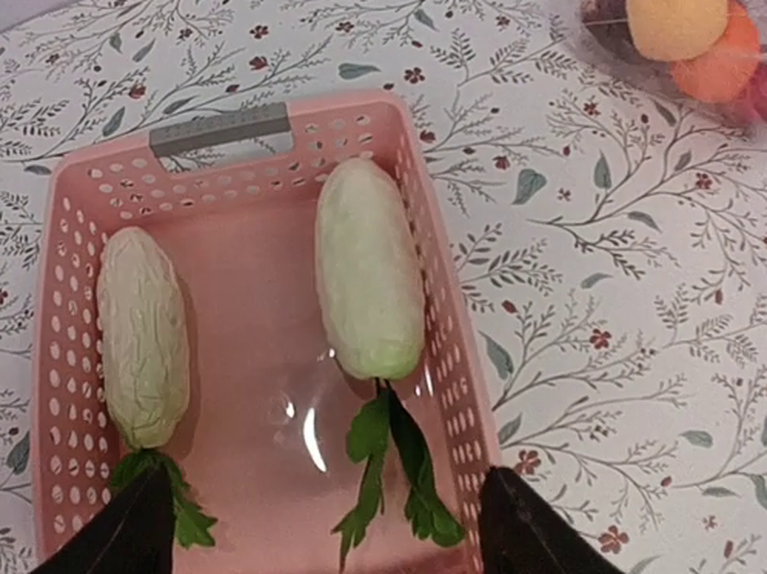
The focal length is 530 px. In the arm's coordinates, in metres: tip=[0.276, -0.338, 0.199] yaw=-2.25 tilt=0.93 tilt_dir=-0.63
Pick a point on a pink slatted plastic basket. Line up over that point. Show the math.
Pink slatted plastic basket: at (259, 443)
Where the gripper would land: (350, 487)
Error right in the picture ≈ -0.051 m
Error up in the picture ≈ 0.025 m
Picture right, in the arm's axes = (cos(yaw), sin(yaw)) = (cos(-2.25), sin(-2.25)) = (-0.628, -0.778)
Picture up, in the arm's axes = (-sin(yaw), cos(yaw)) = (0.778, -0.628)
Move = error right × picture right + error up × picture up = -0.051 × (-0.628, -0.778) + 0.025 × (0.778, -0.628) = (0.051, 0.024) m
New position = tip + move = (0.276, -0.338) + (0.051, 0.024) = (0.327, -0.314) m
Distance to move = √(0.051² + 0.024²) = 0.056 m
Lined up already (within 0.02 m)? 0.056 ≥ 0.02, so no
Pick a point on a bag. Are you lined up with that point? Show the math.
Bag: at (710, 23)
Where the gripper would land: (350, 487)
Error right in the picture ≈ 0.255 m
Error up in the picture ≈ 0.254 m
Picture right, in the arm's axes = (cos(yaw), sin(yaw)) = (cos(-2.25), sin(-2.25)) = (-0.628, -0.778)
Picture up, in the arm's axes = (-sin(yaw), cos(yaw)) = (0.778, -0.628)
Move = error right × picture right + error up × picture up = 0.255 × (-0.628, -0.778) + 0.254 × (0.778, -0.628) = (0.037, -0.358) m
New position = tip + move = (0.276, -0.338) + (0.037, -0.358) = (0.313, -0.696) m
Distance to move = √(0.037² + (-0.358)²) = 0.360 m
Lined up (within 0.02 m)? 0.360 ≥ 0.02, so no
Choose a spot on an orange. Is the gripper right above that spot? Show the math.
Orange: at (715, 77)
Where the gripper would land: (350, 487)
Error right in the picture ≈ 0.274 m
Error up in the picture ≈ 0.240 m
Picture right, in the arm's axes = (cos(yaw), sin(yaw)) = (cos(-2.25), sin(-2.25)) = (-0.628, -0.778)
Picture up, in the arm's axes = (-sin(yaw), cos(yaw)) = (0.778, -0.628)
Move = error right × picture right + error up × picture up = 0.274 × (-0.628, -0.778) + 0.240 × (0.778, -0.628) = (0.015, -0.364) m
New position = tip + move = (0.276, -0.338) + (0.015, -0.364) = (0.291, -0.702) m
Distance to move = √(0.015² + (-0.364)²) = 0.364 m
Lined up (within 0.02 m)? 0.364 ≥ 0.02, so no
